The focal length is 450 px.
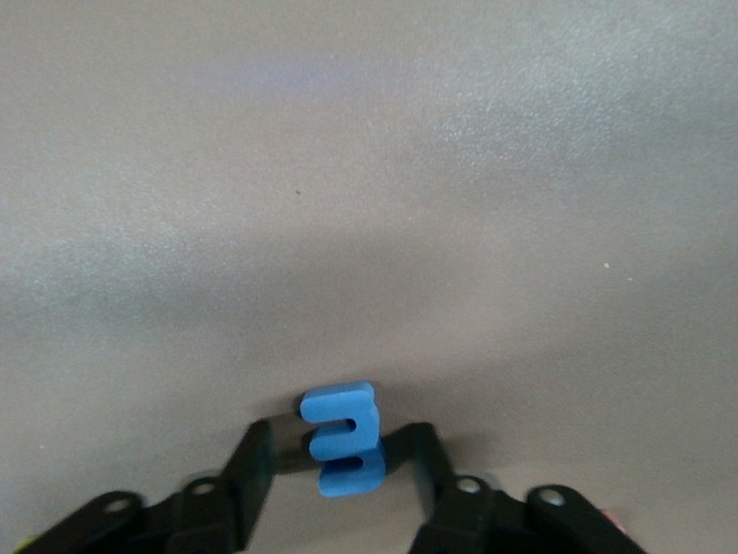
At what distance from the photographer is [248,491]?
13.0cm

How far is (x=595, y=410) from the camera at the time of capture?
150mm

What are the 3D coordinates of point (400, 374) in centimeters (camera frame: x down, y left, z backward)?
(3.2, -1.0, -15.0)

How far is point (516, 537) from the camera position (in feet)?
0.333

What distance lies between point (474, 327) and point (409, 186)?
0.165 feet

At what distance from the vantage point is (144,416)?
0.515 ft

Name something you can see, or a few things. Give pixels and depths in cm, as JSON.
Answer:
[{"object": "small blue letter", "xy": [341, 420], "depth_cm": 15.3}]

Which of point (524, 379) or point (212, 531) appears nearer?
point (212, 531)

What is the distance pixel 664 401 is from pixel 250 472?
13.7 cm

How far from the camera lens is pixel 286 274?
146mm

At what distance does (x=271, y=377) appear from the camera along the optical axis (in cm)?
15.3

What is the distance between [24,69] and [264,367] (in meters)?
0.120

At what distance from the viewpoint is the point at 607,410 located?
0.150 metres

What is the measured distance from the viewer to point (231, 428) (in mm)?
156

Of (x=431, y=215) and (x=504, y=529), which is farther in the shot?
(x=431, y=215)

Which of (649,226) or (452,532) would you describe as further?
(649,226)

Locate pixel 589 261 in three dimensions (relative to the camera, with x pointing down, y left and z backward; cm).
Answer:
(-0.6, -6.9, -14.1)

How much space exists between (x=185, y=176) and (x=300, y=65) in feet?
0.164
